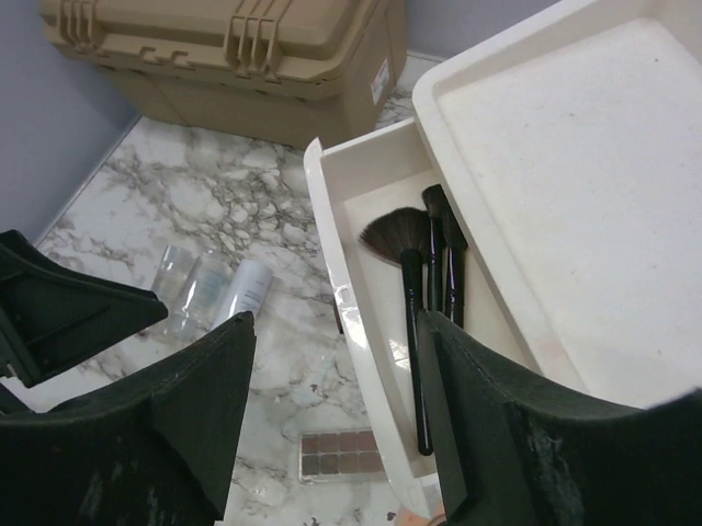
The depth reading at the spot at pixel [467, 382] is 8.7 cm.
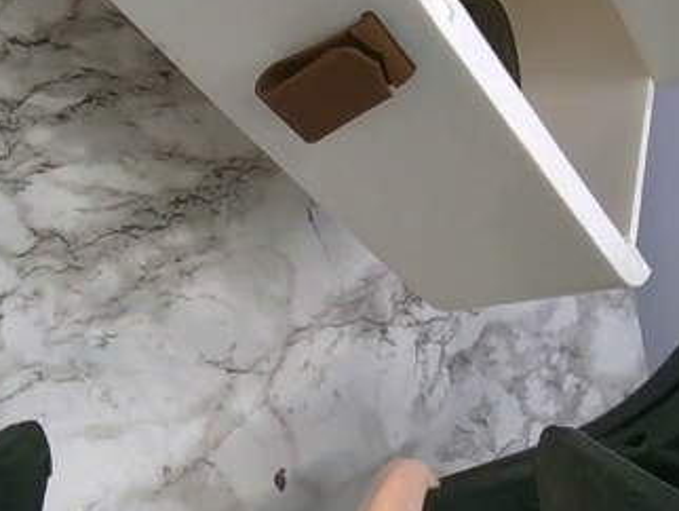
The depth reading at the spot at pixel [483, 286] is 28.7 cm.
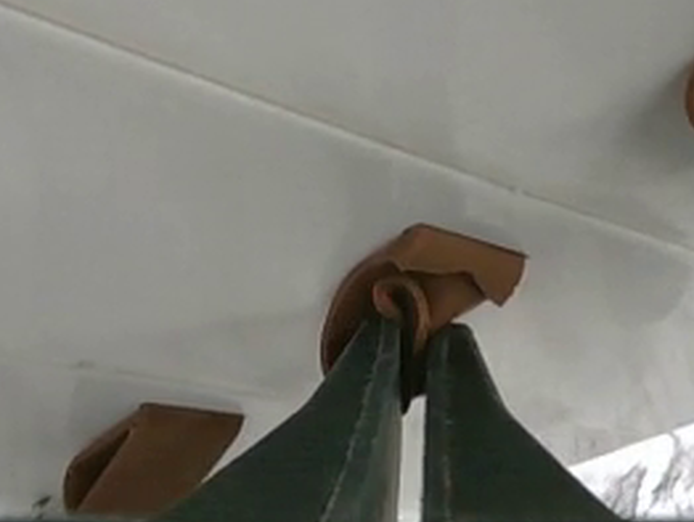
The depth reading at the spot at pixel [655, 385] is 19.3 cm.
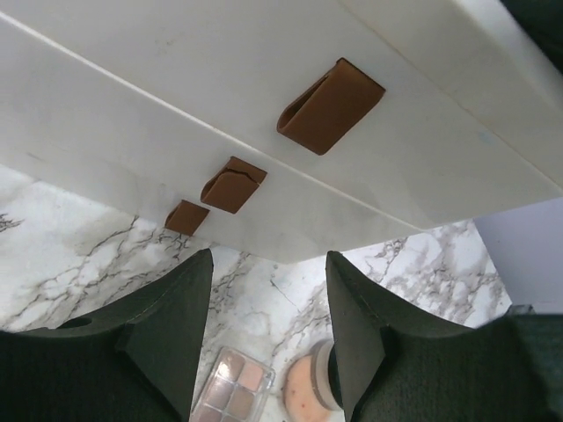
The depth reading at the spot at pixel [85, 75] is 13.3 cm.
